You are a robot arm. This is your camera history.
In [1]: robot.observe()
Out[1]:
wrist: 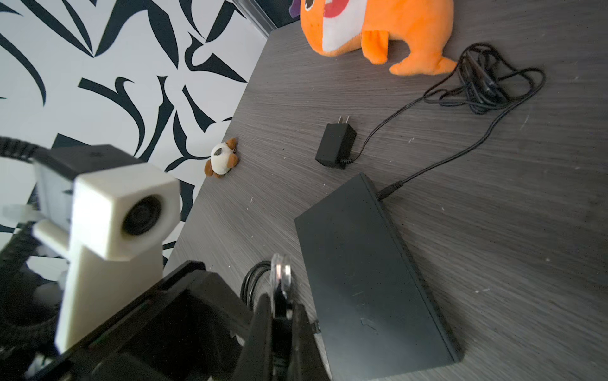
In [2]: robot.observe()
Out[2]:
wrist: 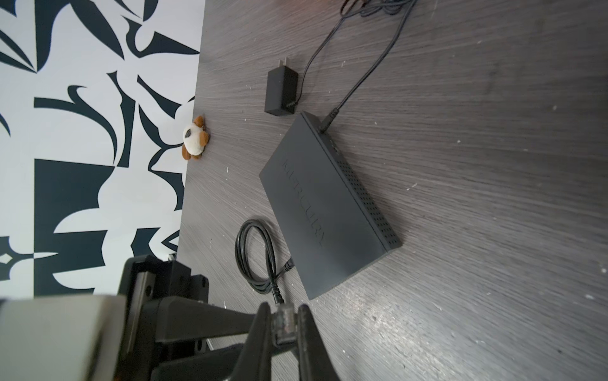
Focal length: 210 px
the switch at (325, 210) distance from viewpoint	20.6 cm
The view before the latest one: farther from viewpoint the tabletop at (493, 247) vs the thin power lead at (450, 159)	the thin power lead
